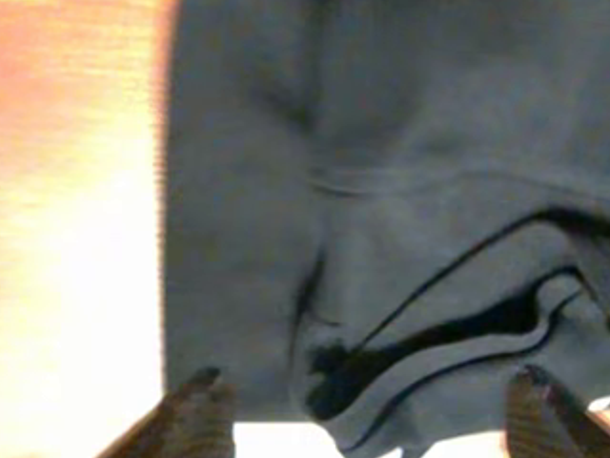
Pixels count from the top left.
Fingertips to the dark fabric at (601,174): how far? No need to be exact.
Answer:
19 centimetres
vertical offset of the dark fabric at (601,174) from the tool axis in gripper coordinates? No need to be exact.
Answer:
down 4 centimetres
